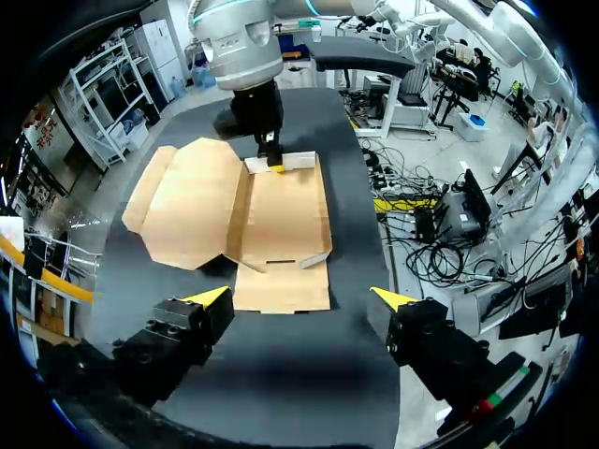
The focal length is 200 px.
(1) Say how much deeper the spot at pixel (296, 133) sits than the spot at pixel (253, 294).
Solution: 180 mm
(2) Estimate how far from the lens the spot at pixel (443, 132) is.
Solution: 1630 mm
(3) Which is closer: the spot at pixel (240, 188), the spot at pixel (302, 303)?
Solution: the spot at pixel (302, 303)
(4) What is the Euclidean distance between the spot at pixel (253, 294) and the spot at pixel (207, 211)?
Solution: 138 mm
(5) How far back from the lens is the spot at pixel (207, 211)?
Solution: 267 mm
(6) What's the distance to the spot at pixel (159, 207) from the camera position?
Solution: 239 mm
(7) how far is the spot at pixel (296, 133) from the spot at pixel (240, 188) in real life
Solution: 215 mm
